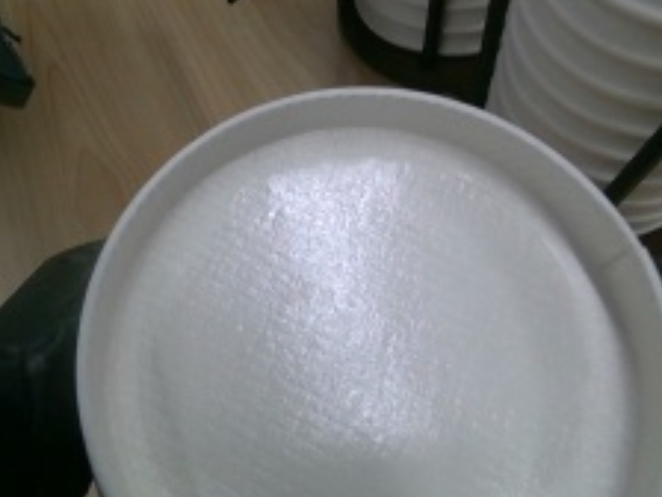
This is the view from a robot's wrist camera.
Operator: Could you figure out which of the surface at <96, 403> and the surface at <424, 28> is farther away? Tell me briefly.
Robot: The surface at <424, 28> is more distant.
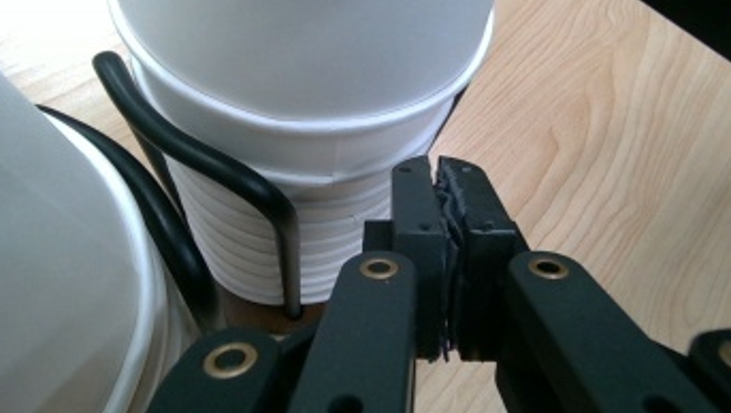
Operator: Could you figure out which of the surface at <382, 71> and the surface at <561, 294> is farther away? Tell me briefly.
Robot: The surface at <382, 71> is more distant.
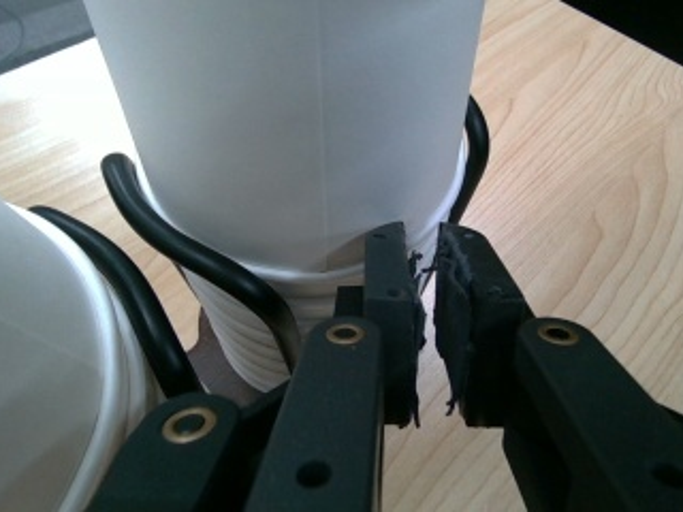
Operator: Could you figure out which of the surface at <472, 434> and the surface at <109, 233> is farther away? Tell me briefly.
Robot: The surface at <109, 233> is more distant.
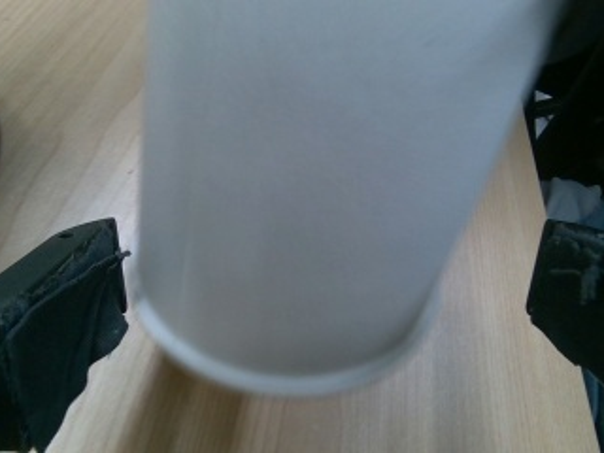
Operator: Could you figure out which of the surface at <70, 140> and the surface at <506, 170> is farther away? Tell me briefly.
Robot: The surface at <506, 170> is more distant.
